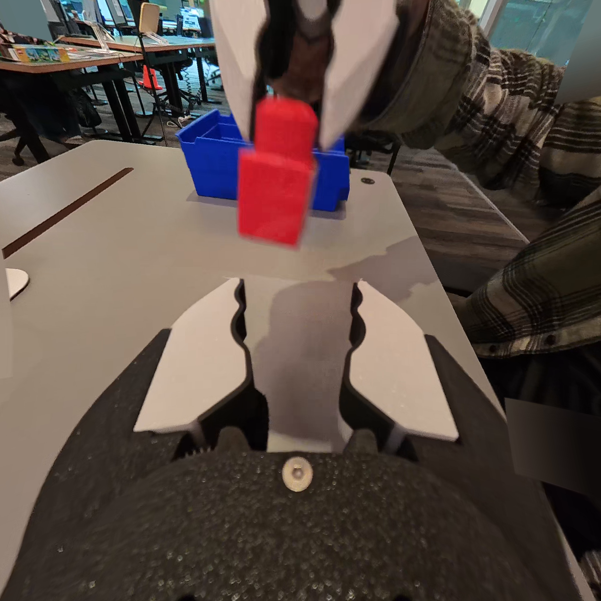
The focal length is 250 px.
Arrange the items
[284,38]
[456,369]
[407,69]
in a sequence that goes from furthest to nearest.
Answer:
[407,69] → [284,38] → [456,369]

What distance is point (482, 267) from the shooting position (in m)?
0.484

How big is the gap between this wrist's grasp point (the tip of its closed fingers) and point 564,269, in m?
0.317

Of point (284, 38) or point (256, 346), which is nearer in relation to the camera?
point (284, 38)

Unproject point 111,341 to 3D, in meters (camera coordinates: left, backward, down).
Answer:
(0.190, -0.253, 0.042)

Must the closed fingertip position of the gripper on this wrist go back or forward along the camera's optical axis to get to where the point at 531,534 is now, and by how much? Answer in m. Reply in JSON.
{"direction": "back", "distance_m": 0.098}

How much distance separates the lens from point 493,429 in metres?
0.062

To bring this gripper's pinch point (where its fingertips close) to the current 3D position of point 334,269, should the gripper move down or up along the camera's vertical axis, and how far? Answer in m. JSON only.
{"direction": "up", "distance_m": 0.035}

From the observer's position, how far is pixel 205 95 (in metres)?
4.142

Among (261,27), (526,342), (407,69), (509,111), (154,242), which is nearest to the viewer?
(261,27)

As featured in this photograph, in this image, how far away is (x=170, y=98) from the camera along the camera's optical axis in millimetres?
3357

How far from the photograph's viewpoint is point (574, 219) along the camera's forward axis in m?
0.274

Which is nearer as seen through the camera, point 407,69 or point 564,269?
point 407,69

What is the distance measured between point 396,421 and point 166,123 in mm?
4271

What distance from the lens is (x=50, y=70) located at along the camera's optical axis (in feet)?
4.950

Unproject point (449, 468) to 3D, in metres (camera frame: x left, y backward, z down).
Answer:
(-0.032, -0.054, 0.036)

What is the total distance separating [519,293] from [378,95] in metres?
0.294

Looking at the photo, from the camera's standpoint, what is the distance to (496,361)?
36.7 centimetres

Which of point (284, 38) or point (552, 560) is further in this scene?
point (284, 38)

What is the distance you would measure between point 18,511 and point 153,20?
13.024ft

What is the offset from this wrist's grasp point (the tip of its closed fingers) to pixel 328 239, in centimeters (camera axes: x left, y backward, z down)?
(-4.7, -27.5, -9.2)

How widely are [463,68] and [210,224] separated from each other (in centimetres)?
36.2

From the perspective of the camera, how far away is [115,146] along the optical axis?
0.621m

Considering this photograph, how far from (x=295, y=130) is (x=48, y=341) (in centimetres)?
30.5

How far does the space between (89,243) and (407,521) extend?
0.462m

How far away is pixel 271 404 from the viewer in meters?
0.224

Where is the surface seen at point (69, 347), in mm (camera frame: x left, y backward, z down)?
(224, -245, 46)
